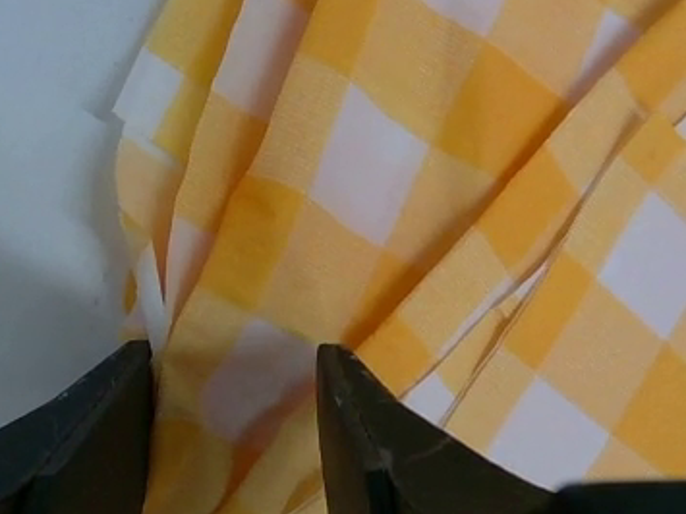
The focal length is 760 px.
Q1. please estimate depth for the cloth at column 524, row 89
(a) 17.1 cm
(b) 34.4 cm
A1. a

Q2. i need the depth for the surface at column 113, row 194
(a) 4.1 cm
(b) 2.2 cm
(c) 14.7 cm
(d) 7.8 cm
A2. c

Q3. Depth estimate for the surface at column 273, row 296, please.
(a) 8.3 cm
(b) 14.9 cm
(c) 26.6 cm
A3. b

Q4. distance camera the surface at column 543, row 368
(a) 8.4 cm
(b) 17.3 cm
(c) 4.1 cm
A4. b

Q5. Please compute the straight-line distance between the cloth at column 524, row 89 and the surface at column 410, row 12.
(a) 5.2 cm
(b) 8.8 cm
(c) 3.1 cm
A5. c

Q6. How far into the scene is the surface at column 621, row 16, counting from the camera?
(a) 40.2 cm
(b) 26.9 cm
(c) 18.0 cm
A6. c

